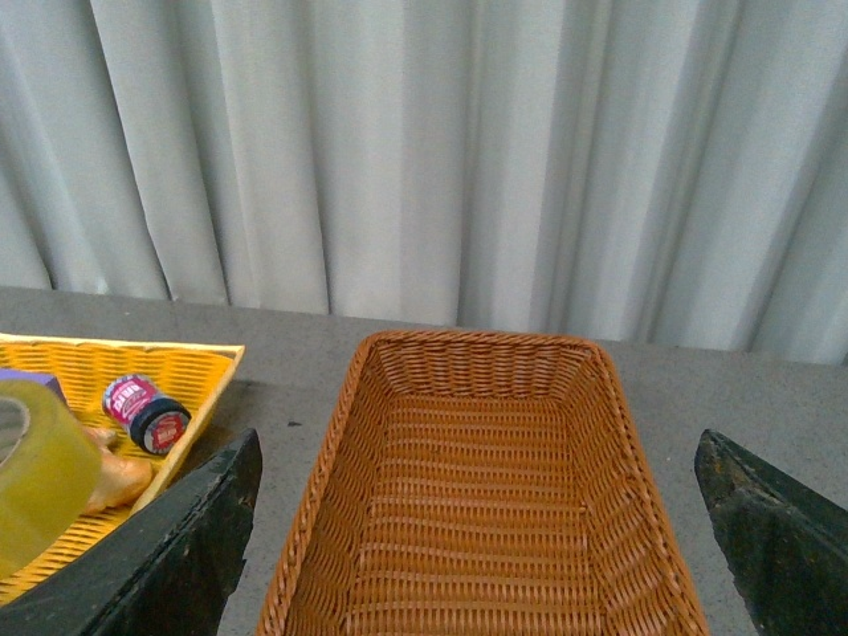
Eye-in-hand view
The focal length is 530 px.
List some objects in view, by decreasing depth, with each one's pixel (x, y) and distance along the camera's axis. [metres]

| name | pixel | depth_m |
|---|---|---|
| white curtain | [661, 171] | 0.552 |
| yellow basket | [196, 375] | 0.519 |
| purple box | [51, 382] | 0.464 |
| dark red can | [154, 420] | 0.443 |
| brown wicker basket | [459, 482] | 0.439 |
| beige plastic figurine | [122, 480] | 0.408 |

